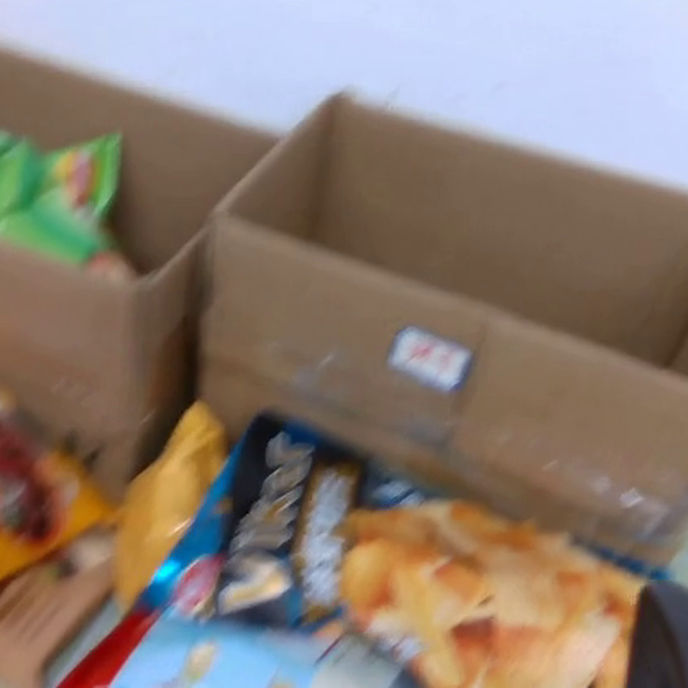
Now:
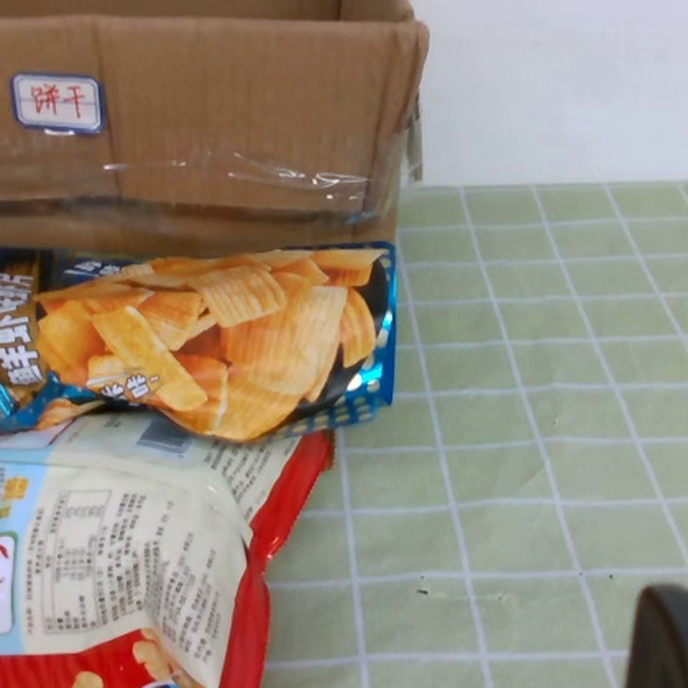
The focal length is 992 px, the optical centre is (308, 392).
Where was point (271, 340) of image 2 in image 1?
[537, 649]
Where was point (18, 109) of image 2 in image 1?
[395, 350]
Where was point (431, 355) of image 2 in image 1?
hidden
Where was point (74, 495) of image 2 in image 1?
out of view
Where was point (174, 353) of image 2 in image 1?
[449, 629]
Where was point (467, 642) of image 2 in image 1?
out of view
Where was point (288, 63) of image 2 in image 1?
[641, 405]
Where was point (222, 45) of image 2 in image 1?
[589, 372]
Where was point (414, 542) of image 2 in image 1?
out of view
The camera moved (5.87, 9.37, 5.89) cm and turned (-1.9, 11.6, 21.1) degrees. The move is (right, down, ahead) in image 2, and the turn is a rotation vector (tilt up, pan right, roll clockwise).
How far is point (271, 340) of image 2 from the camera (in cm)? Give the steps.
Match in image 1: (537, 649)
Lens distortion: small
With the camera's turn undone = (537, 649) rotated by (1.9, -11.6, -21.1) degrees = (403, 547)
Shift in y = 547 − 340 = 207 px
Pixels from centre = 547 − 392 = 155 px
Depth = (focal length × move down − pixels from centre × move ahead) / shift = (992 × 9.37 − 155 × 5.89) / 207 = (9295.04 − 912.95) / 207 = 8382.09 / 207 = 40.5 cm
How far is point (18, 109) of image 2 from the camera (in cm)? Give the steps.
Match in image 1: (395, 350)
Lens distortion: small
With the camera's turn undone = (395, 350) rotated by (1.9, -11.6, -21.1) degrees = (171, 325)
Shift in y = 325 − 109 = 216 px
Pixels from centre = 325 − 392 = -67 px
Depth = (focal length × move down − pixels from centre × move ahead) / shift = (992 × 9.37 − (-67) × 5.89) / 216 = (9295.04 − (-394.63)) / 216 = 9689.67 / 216 = 44.9 cm
